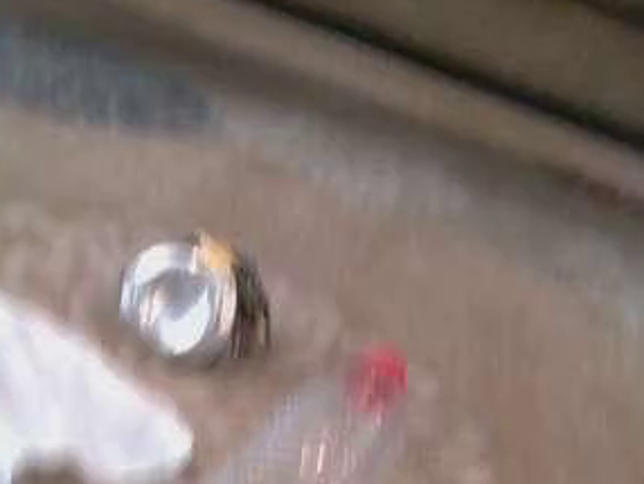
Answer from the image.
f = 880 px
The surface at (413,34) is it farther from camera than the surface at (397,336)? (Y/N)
Y

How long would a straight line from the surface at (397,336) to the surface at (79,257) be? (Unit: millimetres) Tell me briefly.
Roughly 230 millimetres in a straight line.

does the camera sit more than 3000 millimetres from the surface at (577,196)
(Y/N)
N

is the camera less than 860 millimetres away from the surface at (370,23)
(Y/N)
N

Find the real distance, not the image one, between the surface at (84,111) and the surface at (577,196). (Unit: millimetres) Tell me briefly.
approx 757 millimetres

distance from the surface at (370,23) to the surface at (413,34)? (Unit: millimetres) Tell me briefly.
Straight line: 96 millimetres.

